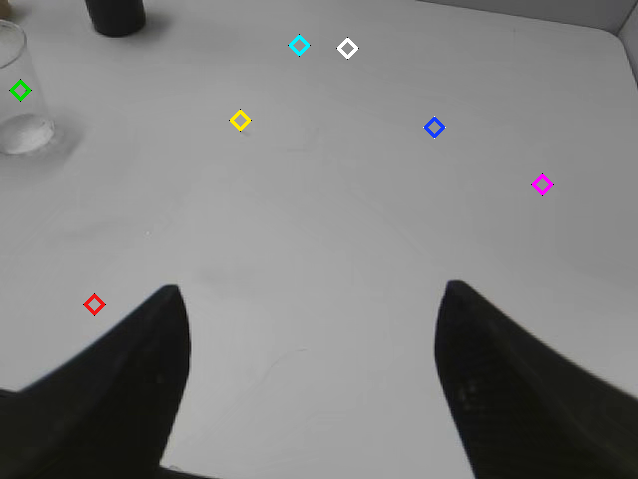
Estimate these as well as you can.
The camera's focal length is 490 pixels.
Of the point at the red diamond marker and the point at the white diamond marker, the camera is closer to the point at the red diamond marker.
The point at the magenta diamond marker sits 45.4 centimeters from the camera.
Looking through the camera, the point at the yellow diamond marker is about 47.9 centimeters away.
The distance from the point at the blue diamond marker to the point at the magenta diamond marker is 11.5 centimeters.
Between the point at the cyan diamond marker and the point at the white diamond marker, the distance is 5.5 centimeters.
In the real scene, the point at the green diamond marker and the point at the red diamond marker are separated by 18.6 centimeters, point to point.
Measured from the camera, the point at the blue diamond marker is 49.1 centimeters away.
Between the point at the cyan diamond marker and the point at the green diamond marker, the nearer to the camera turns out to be the point at the green diamond marker.
